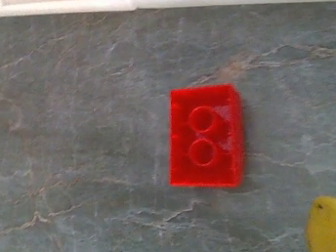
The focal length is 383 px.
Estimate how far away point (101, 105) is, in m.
0.25
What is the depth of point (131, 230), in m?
0.21
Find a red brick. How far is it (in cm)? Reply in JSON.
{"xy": [207, 135], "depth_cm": 18.4}
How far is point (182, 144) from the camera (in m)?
0.19
